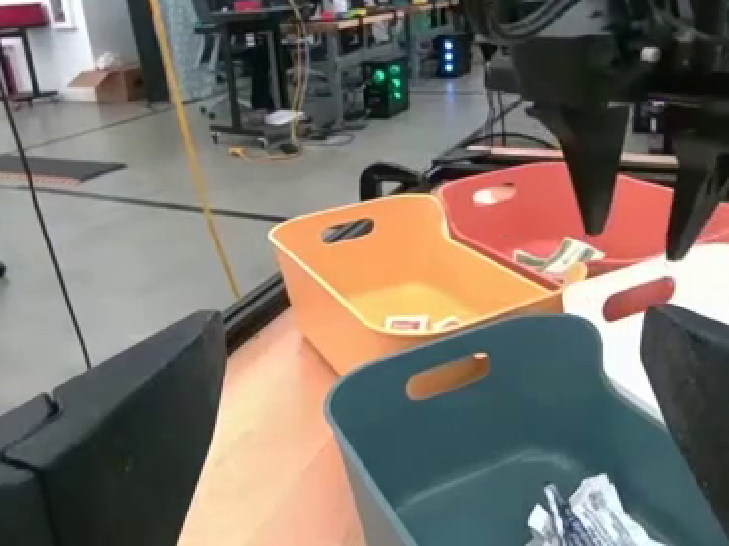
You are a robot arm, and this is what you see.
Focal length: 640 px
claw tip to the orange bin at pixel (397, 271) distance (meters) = 0.433
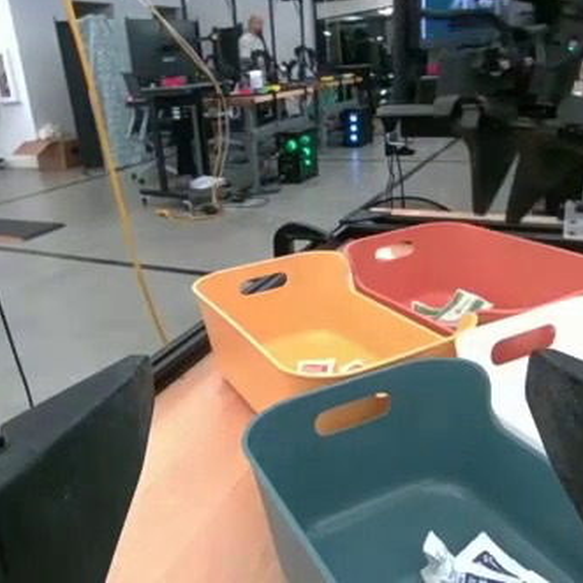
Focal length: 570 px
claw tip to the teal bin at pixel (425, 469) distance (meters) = 0.263
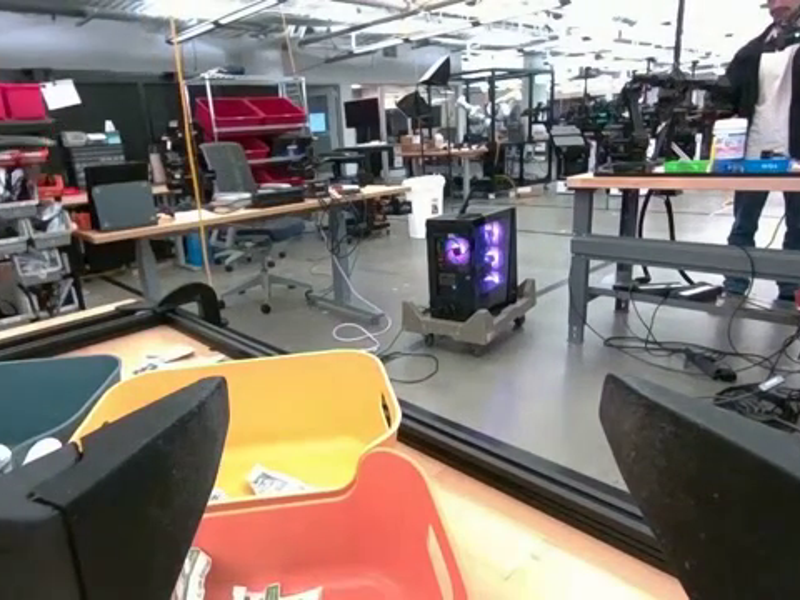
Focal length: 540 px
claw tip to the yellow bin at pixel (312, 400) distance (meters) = 0.345
